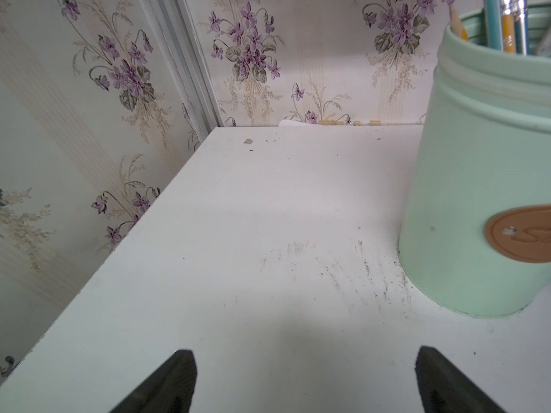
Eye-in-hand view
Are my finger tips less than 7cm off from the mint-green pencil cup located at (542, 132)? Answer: no
